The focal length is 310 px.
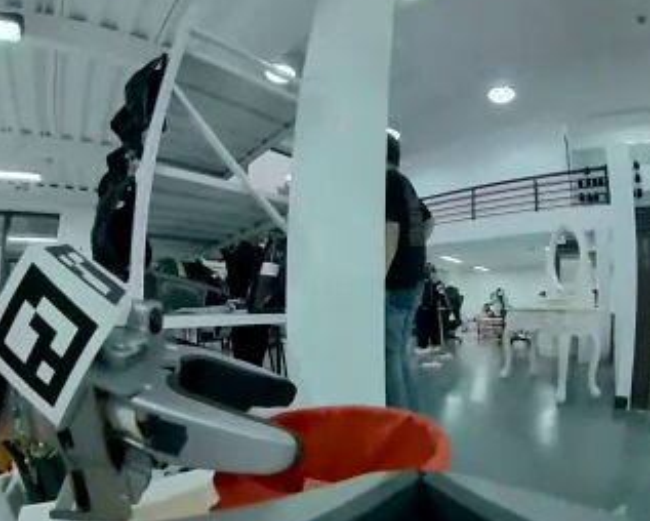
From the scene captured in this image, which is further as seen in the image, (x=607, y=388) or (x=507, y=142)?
(x=507, y=142)

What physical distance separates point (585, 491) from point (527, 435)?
631mm

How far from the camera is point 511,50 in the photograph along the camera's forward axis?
4322 millimetres

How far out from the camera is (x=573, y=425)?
133.5 cm

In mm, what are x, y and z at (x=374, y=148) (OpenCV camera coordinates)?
(159, -398, 1091)

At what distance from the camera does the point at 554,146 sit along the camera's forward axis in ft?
17.634

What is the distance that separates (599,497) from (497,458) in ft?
1.894

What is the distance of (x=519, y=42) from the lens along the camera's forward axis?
4.114 meters

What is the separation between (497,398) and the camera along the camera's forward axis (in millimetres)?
2075

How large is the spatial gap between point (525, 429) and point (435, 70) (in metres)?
6.150

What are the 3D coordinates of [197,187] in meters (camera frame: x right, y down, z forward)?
(-0.414, -0.238, 1.044)

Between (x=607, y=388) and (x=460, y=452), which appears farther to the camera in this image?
(x=607, y=388)

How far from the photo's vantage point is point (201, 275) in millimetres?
1480

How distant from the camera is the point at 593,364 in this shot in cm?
175.4

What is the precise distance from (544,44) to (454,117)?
8.178 ft

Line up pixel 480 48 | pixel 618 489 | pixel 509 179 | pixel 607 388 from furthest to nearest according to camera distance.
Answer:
pixel 509 179 → pixel 480 48 → pixel 607 388 → pixel 618 489

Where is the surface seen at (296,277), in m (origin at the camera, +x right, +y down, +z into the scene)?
(-0.092, 0.054, 1.019)

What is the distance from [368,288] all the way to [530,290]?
6.060m

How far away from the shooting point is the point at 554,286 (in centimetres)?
238.6

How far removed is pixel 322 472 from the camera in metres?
0.286

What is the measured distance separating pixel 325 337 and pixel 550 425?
1.670 metres

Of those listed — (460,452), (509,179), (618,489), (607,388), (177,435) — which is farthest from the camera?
(509,179)

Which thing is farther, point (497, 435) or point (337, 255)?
point (497, 435)
